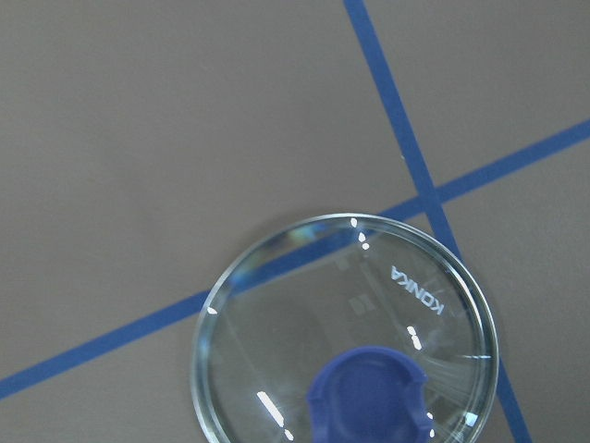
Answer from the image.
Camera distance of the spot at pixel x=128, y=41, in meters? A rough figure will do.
I'd say 0.22 meters.
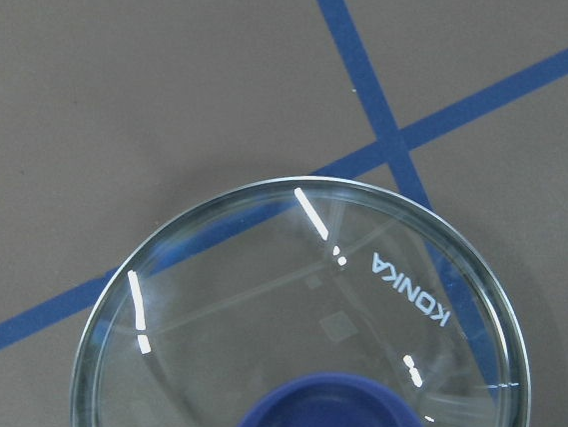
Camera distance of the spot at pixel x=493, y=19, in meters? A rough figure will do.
I'd say 0.20 meters.
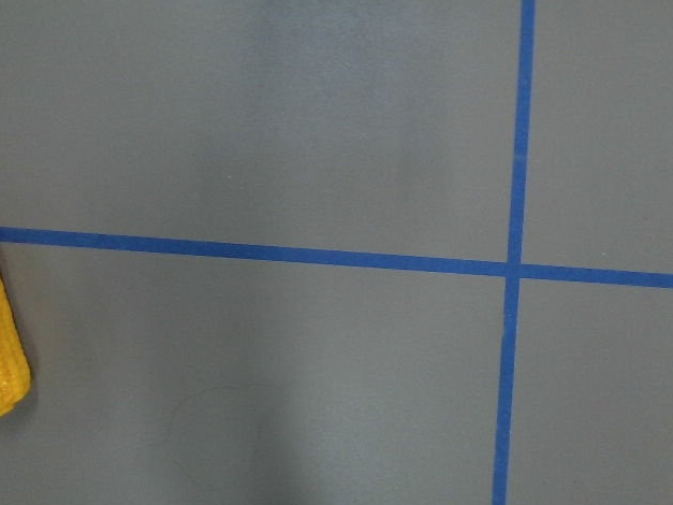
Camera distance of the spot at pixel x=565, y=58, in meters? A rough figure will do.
I'd say 0.34 meters.
